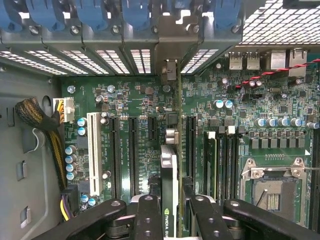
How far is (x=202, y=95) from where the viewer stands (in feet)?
0.694

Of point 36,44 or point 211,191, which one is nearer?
point 36,44

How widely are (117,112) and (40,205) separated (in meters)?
0.112

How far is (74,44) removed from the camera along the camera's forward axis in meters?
0.103

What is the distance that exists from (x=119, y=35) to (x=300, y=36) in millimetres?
145

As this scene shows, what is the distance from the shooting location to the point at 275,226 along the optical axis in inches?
3.14

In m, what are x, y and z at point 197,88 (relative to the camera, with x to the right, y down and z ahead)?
(0.041, -0.036, 0.211)

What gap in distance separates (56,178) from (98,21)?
0.579 feet

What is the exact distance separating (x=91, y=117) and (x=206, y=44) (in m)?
0.135

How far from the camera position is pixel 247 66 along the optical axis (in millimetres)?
195

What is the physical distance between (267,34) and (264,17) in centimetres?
3.4

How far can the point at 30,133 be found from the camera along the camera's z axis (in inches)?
6.37

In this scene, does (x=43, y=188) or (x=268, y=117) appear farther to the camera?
(x=268, y=117)

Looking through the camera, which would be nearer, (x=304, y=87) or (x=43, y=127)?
(x=43, y=127)

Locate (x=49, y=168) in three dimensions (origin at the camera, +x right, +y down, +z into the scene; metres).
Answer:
(-0.109, 0.045, 0.192)

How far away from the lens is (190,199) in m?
0.108

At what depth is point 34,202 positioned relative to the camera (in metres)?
0.170

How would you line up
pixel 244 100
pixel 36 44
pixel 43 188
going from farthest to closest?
pixel 244 100 → pixel 43 188 → pixel 36 44

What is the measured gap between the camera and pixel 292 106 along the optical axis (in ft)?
0.707

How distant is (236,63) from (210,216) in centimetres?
15.7

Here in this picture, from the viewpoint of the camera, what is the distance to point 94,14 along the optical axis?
86 millimetres

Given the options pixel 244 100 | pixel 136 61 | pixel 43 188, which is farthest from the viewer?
pixel 244 100

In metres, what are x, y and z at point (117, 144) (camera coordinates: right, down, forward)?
(-0.045, 0.024, 0.211)
